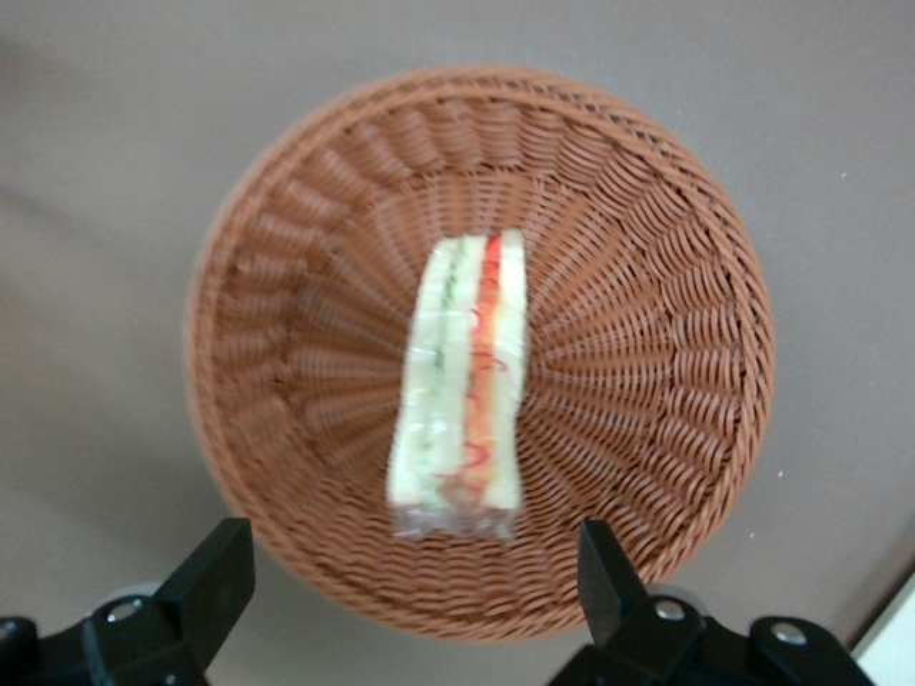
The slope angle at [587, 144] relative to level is 57°.
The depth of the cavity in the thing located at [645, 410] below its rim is 51 mm.
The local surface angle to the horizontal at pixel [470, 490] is 6°.
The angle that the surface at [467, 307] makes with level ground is 38°.
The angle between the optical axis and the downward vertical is 12°.
